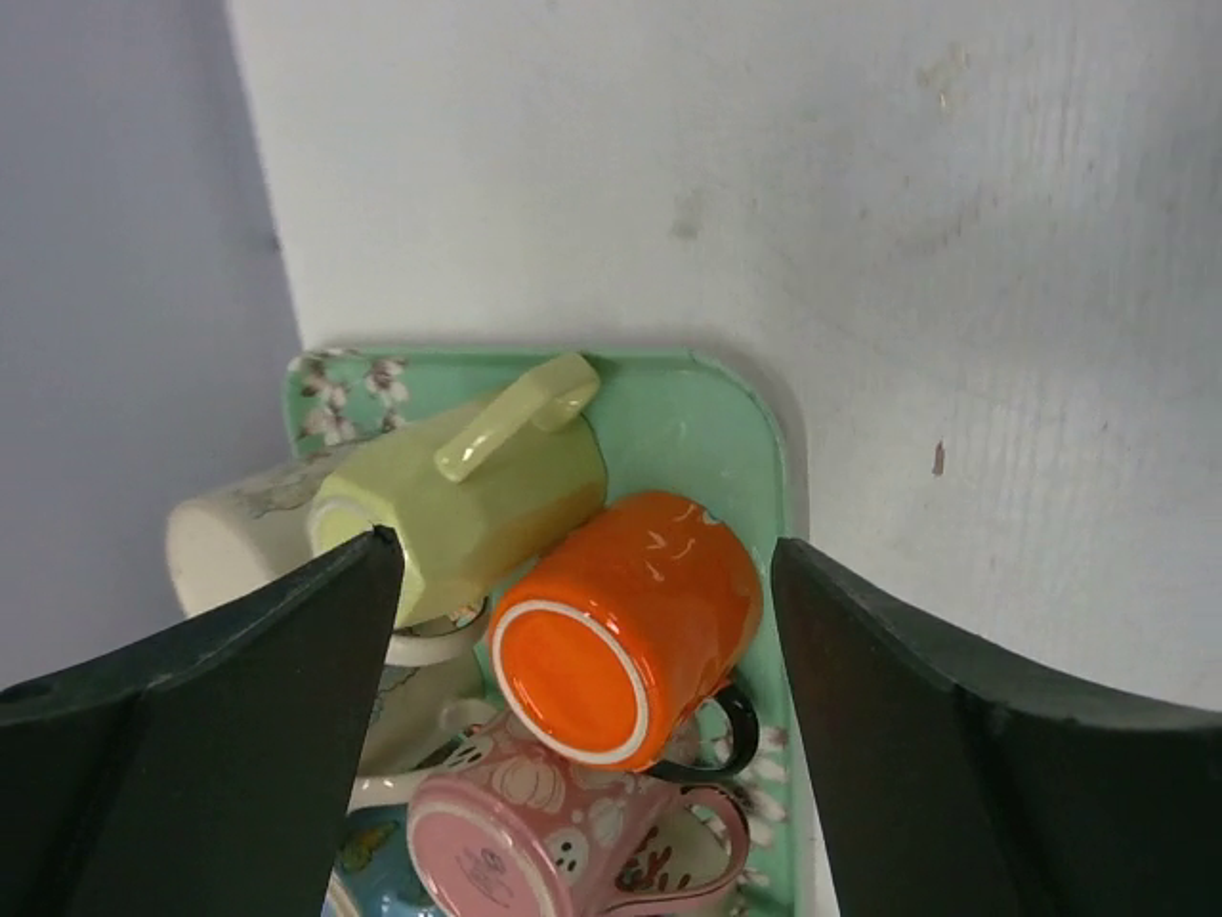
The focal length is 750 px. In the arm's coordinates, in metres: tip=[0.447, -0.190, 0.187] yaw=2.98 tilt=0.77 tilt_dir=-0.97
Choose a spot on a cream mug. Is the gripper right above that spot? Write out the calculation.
Cream mug: at (220, 535)
Where the gripper would land: (847, 385)
Error right in the picture ≈ -0.233 m
Error up in the picture ≈ -0.079 m
Picture right, in the arm's axes = (cos(yaw), sin(yaw)) = (cos(2.98), sin(2.98)) = (-0.987, 0.161)
Picture up, in the arm's axes = (-sin(yaw), cos(yaw)) = (-0.161, -0.987)
Move = error right * picture right + error up * picture up = -0.233 * (-0.987, 0.161) + (-0.079) * (-0.161, -0.987) = (0.243, 0.040) m
Target = tip + move = (0.447, -0.190) + (0.243, 0.040) = (0.690, -0.150) m
Length of the move = sqrt(0.243^2 + 0.040^2) = 0.246 m
Lined up (within 0.02 m)? 0.246 >= 0.02, so no
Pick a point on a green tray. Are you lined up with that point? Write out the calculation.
Green tray: at (736, 409)
Where the gripper would land: (847, 385)
Error right in the picture ≈ -0.042 m
Error up in the picture ≈ -0.016 m
Picture right, in the arm's axes = (cos(yaw), sin(yaw)) = (cos(2.98), sin(2.98)) = (-0.987, 0.161)
Picture up, in the arm's axes = (-sin(yaw), cos(yaw)) = (-0.161, -0.987)
Move = error right * picture right + error up * picture up = -0.042 * (-0.987, 0.161) + (-0.016) * (-0.161, -0.987) = (0.044, 0.009) m
Target = tip + move = (0.447, -0.190) + (0.044, 0.009) = (0.491, -0.181) m
Length of the move = sqrt(0.044^2 + 0.009^2) = 0.045 m
Lined up (within 0.02 m)? 0.045 >= 0.02, so no
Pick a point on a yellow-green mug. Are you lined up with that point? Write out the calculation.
Yellow-green mug: at (480, 497)
Where the gripper would land: (847, 385)
Error right in the picture ≈ -0.109 m
Error up in the picture ≈ -0.043 m
Picture right, in the arm's axes = (cos(yaw), sin(yaw)) = (cos(2.98), sin(2.98)) = (-0.987, 0.161)
Picture up, in the arm's axes = (-sin(yaw), cos(yaw)) = (-0.161, -0.987)
Move = error right * picture right + error up * picture up = -0.109 * (-0.987, 0.161) + (-0.043) * (-0.161, -0.987) = (0.115, 0.025) m
Target = tip + move = (0.447, -0.190) + (0.115, 0.025) = (0.562, -0.165) m
Length of the move = sqrt(0.115^2 + 0.025^2) = 0.118 m
Lined up (within 0.02 m)? 0.118 >= 0.02, so no
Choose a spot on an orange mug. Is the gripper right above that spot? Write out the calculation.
Orange mug: at (632, 623)
Where the gripper would land: (847, 385)
Error right in the picture ≈ -0.041 m
Error up in the picture ≈ -0.076 m
Picture right, in the arm's axes = (cos(yaw), sin(yaw)) = (cos(2.98), sin(2.98)) = (-0.987, 0.161)
Picture up, in the arm's axes = (-sin(yaw), cos(yaw)) = (-0.161, -0.987)
Move = error right * picture right + error up * picture up = -0.041 * (-0.987, 0.161) + (-0.076) * (-0.161, -0.987) = (0.053, 0.068) m
Target = tip + move = (0.447, -0.190) + (0.053, 0.068) = (0.500, -0.122) m
Length of the move = sqrt(0.053^2 + 0.068^2) = 0.086 m
Lined up (within 0.02 m)? 0.086 >= 0.02, so no
